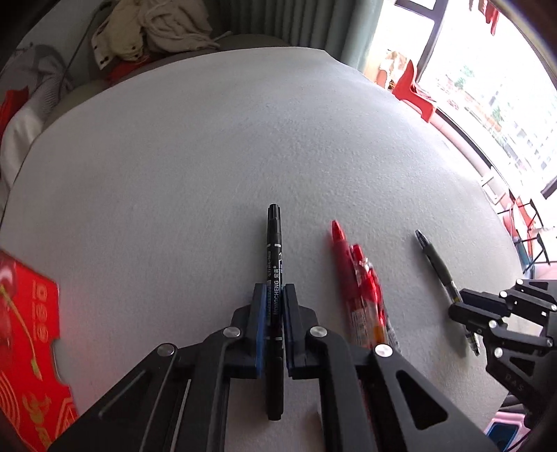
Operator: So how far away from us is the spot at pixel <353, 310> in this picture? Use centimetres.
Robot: 10.7 centimetres.
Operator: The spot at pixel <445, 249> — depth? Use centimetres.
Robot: 14.6 centimetres.
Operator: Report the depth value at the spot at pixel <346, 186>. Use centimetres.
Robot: 16.2 centimetres.
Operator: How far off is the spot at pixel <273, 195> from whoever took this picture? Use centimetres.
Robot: 15.1 centimetres.
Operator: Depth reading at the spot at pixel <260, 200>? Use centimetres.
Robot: 14.8 centimetres.
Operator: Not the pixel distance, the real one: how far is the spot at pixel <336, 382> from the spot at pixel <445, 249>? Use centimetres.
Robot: 17.0 centimetres.
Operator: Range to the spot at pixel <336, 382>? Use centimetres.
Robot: 4.8 centimetres.
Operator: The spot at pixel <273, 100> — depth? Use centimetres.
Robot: 21.6 centimetres.
